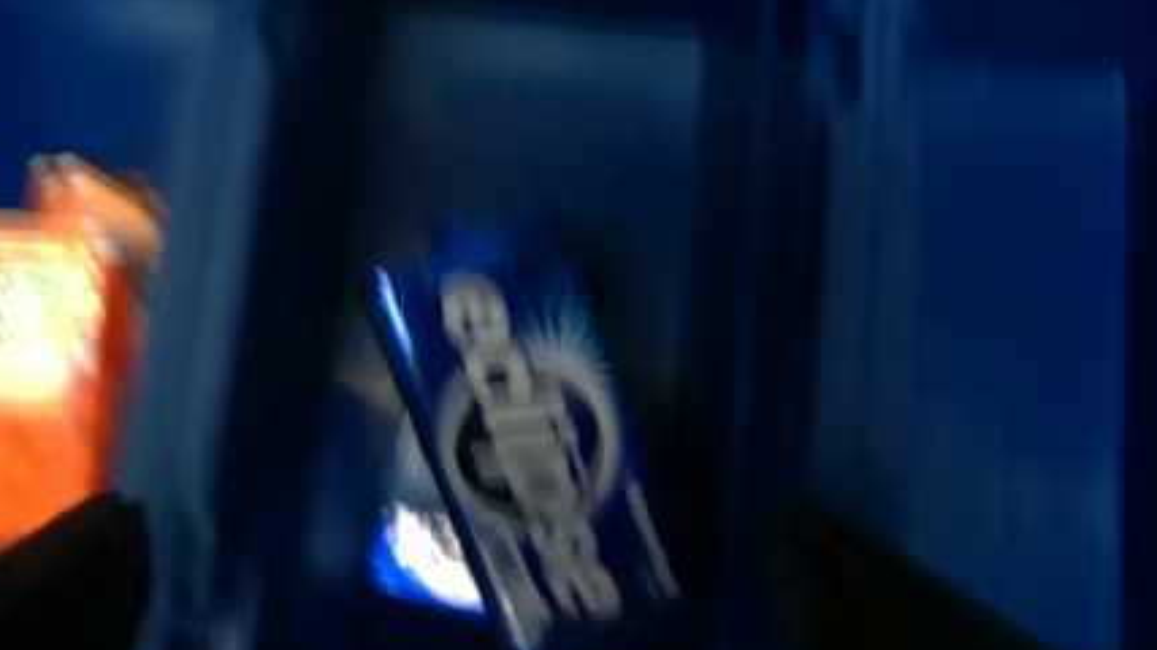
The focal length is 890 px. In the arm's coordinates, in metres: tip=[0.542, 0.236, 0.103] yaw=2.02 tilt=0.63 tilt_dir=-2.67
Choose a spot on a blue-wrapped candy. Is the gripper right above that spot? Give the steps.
Blue-wrapped candy: at (516, 448)
Going straight down, the gripper lands at: (479, 446)
Gap right in the picture ≈ 0.007 m
Gap up in the picture ≈ 0.000 m
Picture right, in the arm's axes = (cos(yaw), sin(yaw)) = (cos(2.02), sin(2.02)) = (-0.434, 0.901)
Picture up, in the arm's axes = (-sin(yaw), cos(yaw)) = (-0.901, -0.434)
Move = gap right · picture right + gap up · picture up = 0.007 · (-0.434, 0.901) + 0.000 · (-0.901, -0.434) = (-0.003, 0.006) m
Goal = tip + move = (0.542, 0.236) + (-0.003, 0.006) = (0.539, 0.242) m
Distance to move = √((-0.003)² + 0.006²) = 0.007 m
Lined up (within 0.02 m)? 0.007 < 0.02, so yes
